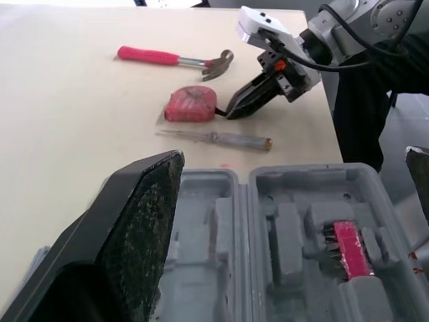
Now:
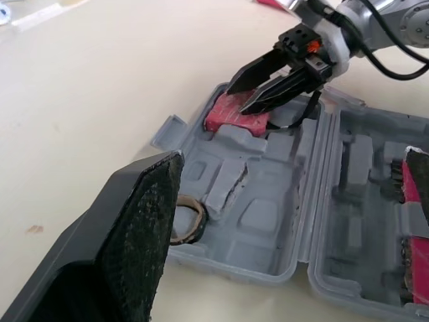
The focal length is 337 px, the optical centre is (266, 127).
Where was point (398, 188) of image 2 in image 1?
[337, 261]
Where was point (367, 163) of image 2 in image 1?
[297, 240]
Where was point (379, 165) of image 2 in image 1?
[311, 235]
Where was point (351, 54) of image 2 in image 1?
moved
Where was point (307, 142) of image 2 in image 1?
[226, 232]
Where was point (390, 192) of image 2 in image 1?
[330, 266]
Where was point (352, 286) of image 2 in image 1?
out of view
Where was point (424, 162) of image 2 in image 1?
on the gripper
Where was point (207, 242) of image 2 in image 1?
out of view
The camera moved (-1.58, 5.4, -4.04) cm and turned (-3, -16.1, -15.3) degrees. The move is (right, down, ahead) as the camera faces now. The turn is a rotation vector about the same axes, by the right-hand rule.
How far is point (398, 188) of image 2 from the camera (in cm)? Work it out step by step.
In image 1: (337, 261)
Lens distortion: small
Corrected for the turn = (337, 261) rotated by (3, 16.1, 15.3) degrees = (401, 280)
Parallax in y = 280 − 188 = 92 px
Pixels from centre = 280 − 127 = 153 px
Depth = (focal length × move down − pixels from centre × move ahead) / parallax = (337 × 5.4 − 153 × (-4.04)) / 92 = (1819.8 − (-618.12)) / 92 = 2437.92 / 92 = 26.5 cm
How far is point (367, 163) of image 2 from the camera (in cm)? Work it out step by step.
In image 1: (297, 240)
Lens distortion: small
Corrected for the turn = (297, 240) rotated by (3, 16.1, 15.3) degrees = (364, 244)
Parallax in y = 244 − 163 = 81 px
Pixels from centre = 244 − 127 = 117 px
Depth = (focal length × move down − pixels from centre × move ahead) / parallax = (337 × 5.4 − 117 × (-4.04)) / 81 = (1819.8 − (-472.68)) / 81 = 2292.48 / 81 = 28.3 cm
